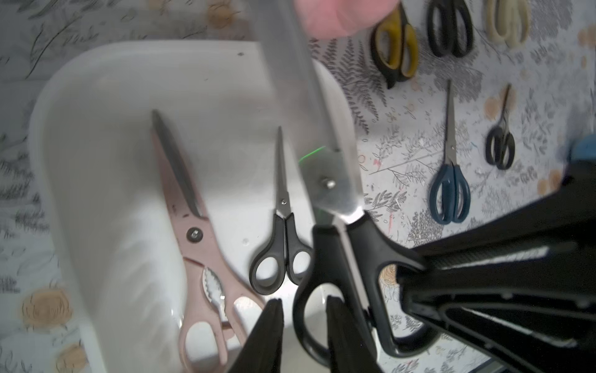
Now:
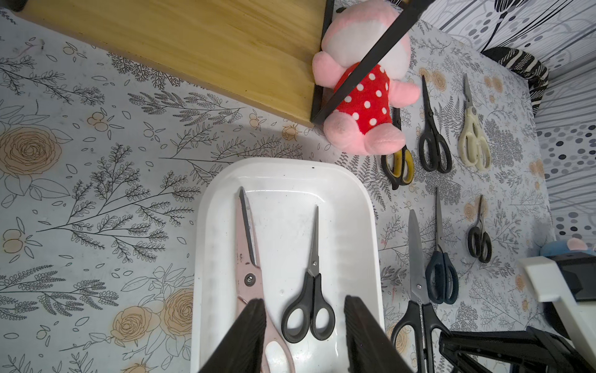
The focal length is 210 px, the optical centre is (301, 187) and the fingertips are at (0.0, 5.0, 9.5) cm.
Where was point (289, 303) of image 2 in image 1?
[256, 252]
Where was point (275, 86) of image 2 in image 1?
out of view
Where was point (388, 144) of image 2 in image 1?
[371, 4]
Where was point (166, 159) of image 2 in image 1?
[17, 83]
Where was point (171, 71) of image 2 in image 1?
out of view
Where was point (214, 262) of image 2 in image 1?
[138, 220]
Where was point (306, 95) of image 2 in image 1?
out of view
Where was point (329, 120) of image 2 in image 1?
out of view
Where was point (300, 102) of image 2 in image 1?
out of view
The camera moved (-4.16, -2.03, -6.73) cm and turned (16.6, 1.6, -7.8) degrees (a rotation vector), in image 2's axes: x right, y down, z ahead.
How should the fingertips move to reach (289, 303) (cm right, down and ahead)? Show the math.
Match in image 1: (256, 252)
Lens distortion: small
With the camera's turn undone = (256, 252) rotated by (-16.6, -1.6, 7.8) degrees = (229, 319)
Disparity in x = 229 - 289 = -60 px
Pixels from centre = 229 - 301 = -72 px
Depth = (focal length · move right - pixels from centre · move ahead) / disparity = (210 · (-4.16) - (-72) · (-6.73)) / (-60) = (-873.6 - 484.56) / (-60) = -1358.16 / (-60) = 22.6 cm
Right of the camera ≈ -1.3 cm
Down from the camera ≈ 11.6 cm
Offset = (right, down, depth) - fingertips = (-1.3, 11.6, 22.6) - (0.0, 5.0, 9.5) = (-1.3, 6.6, 13.1) cm
Between the fingers? no
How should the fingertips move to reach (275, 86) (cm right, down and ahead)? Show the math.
Match in image 1: out of view, so can't triangulate
Estimated depth ≈ 26.0 cm
Right of the camera ≈ -3.3 cm
Down from the camera ≈ -11.7 cm
Offset = (right, down, depth) - fingertips = (-3.3, -11.7, 26.0) - (0.0, 5.0, 9.5) = (-3.3, -16.7, 16.5) cm
Between the fingers? no
